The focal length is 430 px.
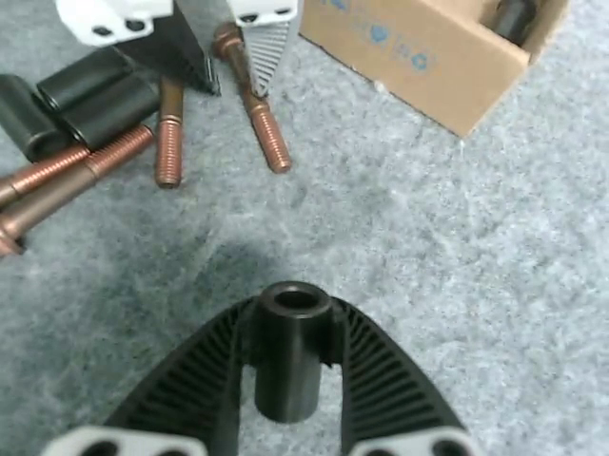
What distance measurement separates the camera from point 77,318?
0.488 feet

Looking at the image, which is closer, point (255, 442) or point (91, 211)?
point (255, 442)

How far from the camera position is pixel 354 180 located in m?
0.190

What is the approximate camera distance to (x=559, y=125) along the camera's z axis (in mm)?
226

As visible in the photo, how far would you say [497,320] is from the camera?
17.4 cm

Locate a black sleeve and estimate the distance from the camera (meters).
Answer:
[288,360], 0.110 meters

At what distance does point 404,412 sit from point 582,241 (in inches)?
6.30

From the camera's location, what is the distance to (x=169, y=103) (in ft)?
0.594

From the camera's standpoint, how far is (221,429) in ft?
0.254

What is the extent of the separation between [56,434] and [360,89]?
186mm

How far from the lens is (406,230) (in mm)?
184

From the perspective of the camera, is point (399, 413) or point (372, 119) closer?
point (399, 413)

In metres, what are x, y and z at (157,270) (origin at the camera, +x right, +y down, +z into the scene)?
(-0.059, 0.016, 0.160)

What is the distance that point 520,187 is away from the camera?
0.205 m

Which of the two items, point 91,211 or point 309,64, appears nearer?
point 91,211

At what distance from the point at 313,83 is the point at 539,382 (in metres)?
0.163

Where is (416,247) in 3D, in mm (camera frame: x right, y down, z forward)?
(42, 8, 181)

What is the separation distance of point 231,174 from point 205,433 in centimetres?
12.3
